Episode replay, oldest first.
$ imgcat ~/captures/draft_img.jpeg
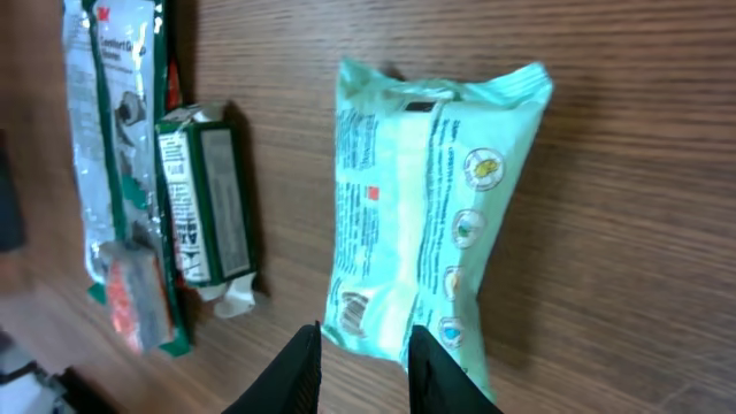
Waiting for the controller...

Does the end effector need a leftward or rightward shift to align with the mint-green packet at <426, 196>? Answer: Hmm, right.
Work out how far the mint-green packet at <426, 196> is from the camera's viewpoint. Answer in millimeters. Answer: That's 125mm.
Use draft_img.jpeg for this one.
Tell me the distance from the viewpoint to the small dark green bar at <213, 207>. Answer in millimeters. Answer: Close to 204mm.
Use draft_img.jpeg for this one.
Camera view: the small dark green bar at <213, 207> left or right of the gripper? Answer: Left, I think.
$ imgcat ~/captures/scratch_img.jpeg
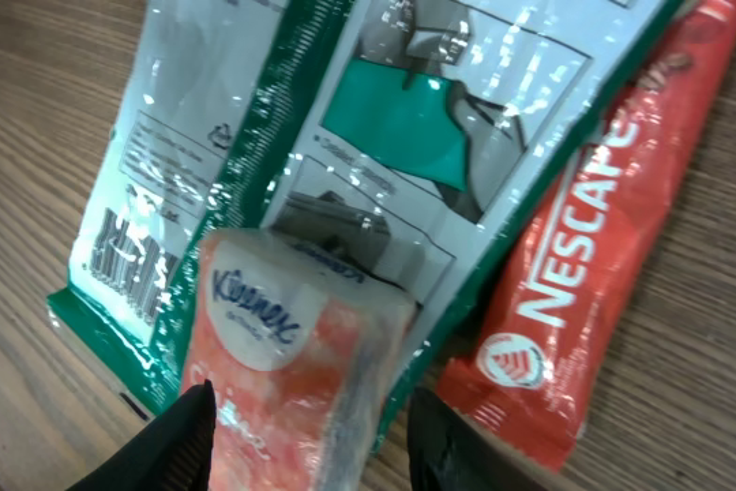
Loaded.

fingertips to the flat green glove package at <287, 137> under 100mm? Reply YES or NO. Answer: YES
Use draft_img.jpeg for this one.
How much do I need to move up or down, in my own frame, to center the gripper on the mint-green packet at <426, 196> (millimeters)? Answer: 22mm up in the wrist view.
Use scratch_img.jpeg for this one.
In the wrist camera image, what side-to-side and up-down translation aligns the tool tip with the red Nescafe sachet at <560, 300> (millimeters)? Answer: Roughly 55mm right and 20mm up.
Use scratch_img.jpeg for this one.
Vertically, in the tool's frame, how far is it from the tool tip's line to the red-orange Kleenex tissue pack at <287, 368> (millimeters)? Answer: Nudge it 3mm up.
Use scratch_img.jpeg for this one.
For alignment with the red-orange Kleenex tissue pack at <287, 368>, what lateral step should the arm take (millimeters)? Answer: 5mm left.
